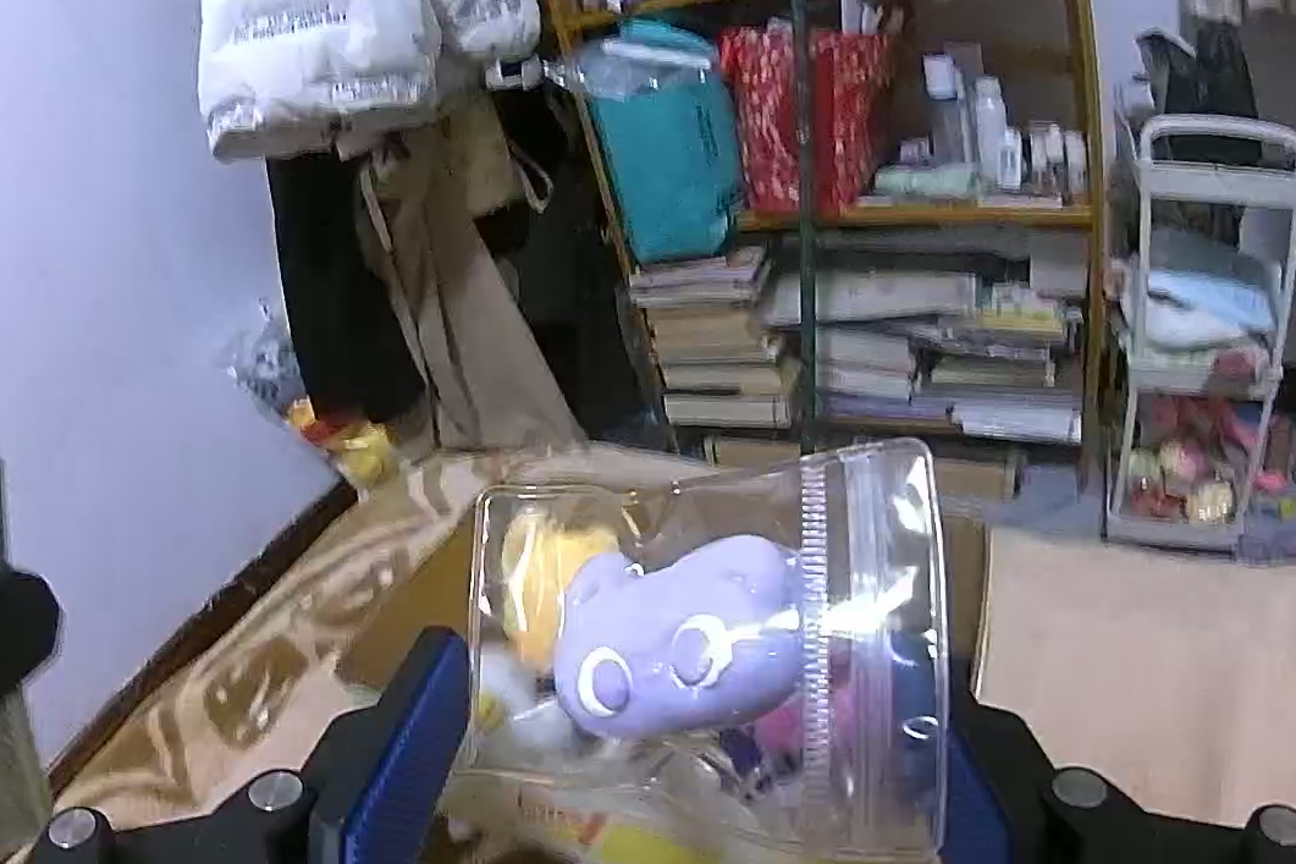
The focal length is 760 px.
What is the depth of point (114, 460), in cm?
96.9
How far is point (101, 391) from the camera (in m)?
0.939
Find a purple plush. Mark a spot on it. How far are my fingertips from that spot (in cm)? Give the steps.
Where the fingertips would meet: pixel (684, 653), depth ~ 12.9 cm
Purple plush: pixel (696, 645), depth ~ 9.9 cm
Ahead = object depth - fingertip depth = 9.9 - 12.9 = -3.0 cm
Right of the fingertips ~ 0.1 cm
Down from the fingertips ~ -1.0 cm
Straight-line distance = sqrt(ahead**2 + right**2 + down**2) = sqrt((-3.0)**2 + 0.1**2 + (-1.0)**2) = 3.2 cm
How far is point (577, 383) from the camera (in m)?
1.279
